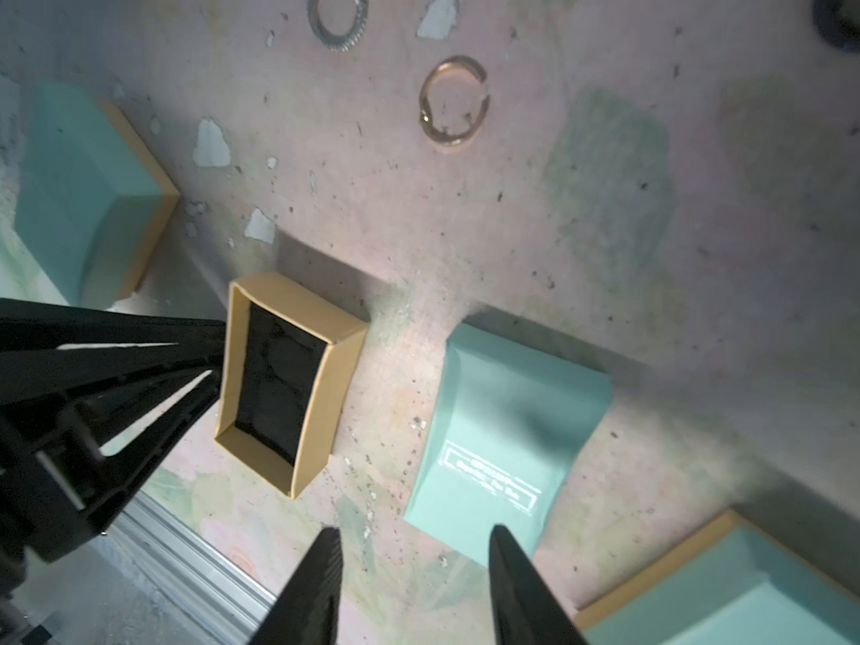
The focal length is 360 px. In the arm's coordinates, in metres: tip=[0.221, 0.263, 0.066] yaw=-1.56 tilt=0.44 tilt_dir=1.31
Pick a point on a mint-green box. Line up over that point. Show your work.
Mint-green box: pixel (509, 435)
Where the gripper would land: (451, 451)
Gap right in the image ≈ 0.019 m
Gap up in the image ≈ 0.011 m
Image right, in the arm's axes = (cos(yaw), sin(yaw)) = (cos(-1.56), sin(-1.56)) = (0.011, -1.000)
Image up, in the arm's axes = (-sin(yaw), cos(yaw)) = (1.000, 0.011)
Move = gap right · image right + gap up · image up = 0.019 · (0.011, -1.000) + 0.011 · (1.000, 0.011) = (0.011, -0.019) m
New position = tip + move = (0.221, 0.263) + (0.011, -0.019) = (0.232, 0.244) m
Length of the move = √(0.011² + (-0.019)²) = 0.022 m
Lined up before moving (within 0.02 m)? 0.022 ≥ 0.02, so no
